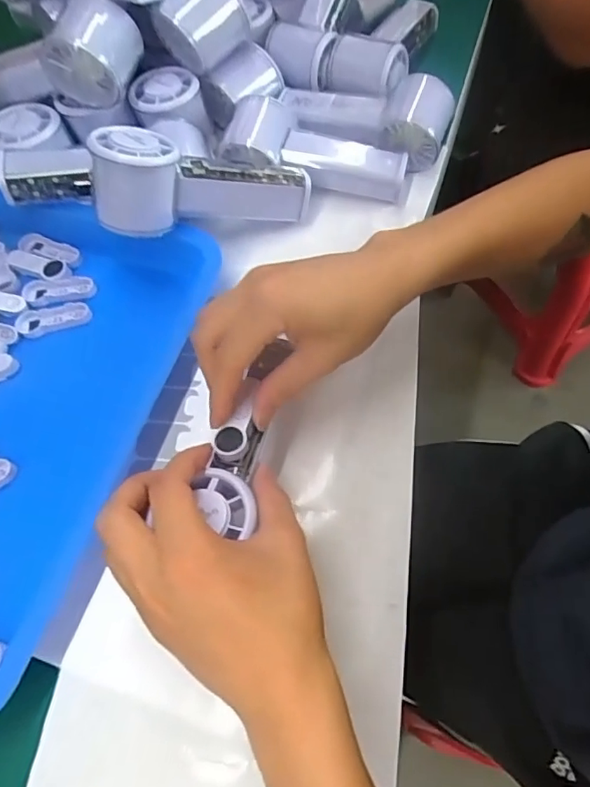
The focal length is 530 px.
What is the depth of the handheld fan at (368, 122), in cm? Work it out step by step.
Opposite edges: (286, 89), (441, 150)
Real size ≈ 14.1 cm
Size in the image = √((441 - 286)² + (150 - 89)²) = 167 px
Distance = focal length × real size / size in the image = 530 × 14.1 / 167 = 44.7 cm
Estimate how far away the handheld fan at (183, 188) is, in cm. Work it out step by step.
Opposite edges: (90, 181), (309, 181)
Real size ≈ 16.0 cm
Size in the image = 309 - 90 = 219 px
Distance = focal length × real size / size in the image = 530 × 16.0 / 219 = 38.7 cm
